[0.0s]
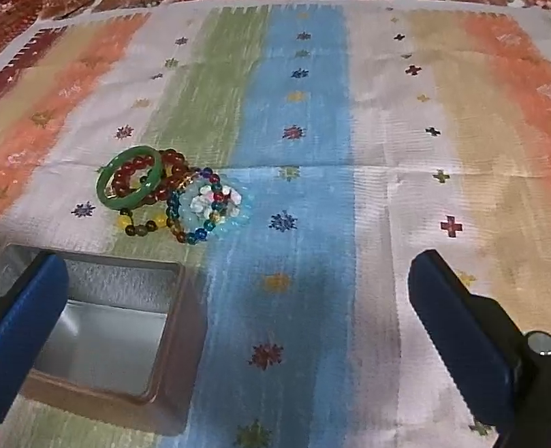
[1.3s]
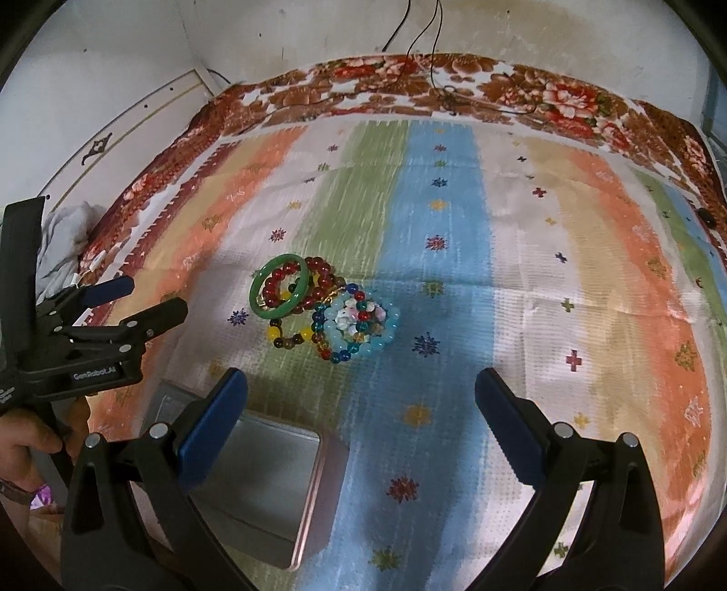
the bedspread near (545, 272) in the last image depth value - 24.5 centimeters
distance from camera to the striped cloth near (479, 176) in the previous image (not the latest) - 36.1 centimeters
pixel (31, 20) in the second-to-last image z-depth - 73.1 centimeters
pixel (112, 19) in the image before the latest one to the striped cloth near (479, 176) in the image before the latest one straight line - 67.8 centimeters
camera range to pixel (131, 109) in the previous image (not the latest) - 47.5 centimeters
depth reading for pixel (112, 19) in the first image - 67.1 centimeters
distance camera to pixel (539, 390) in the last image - 18.6 centimeters
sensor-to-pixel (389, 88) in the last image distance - 60.6 centimeters
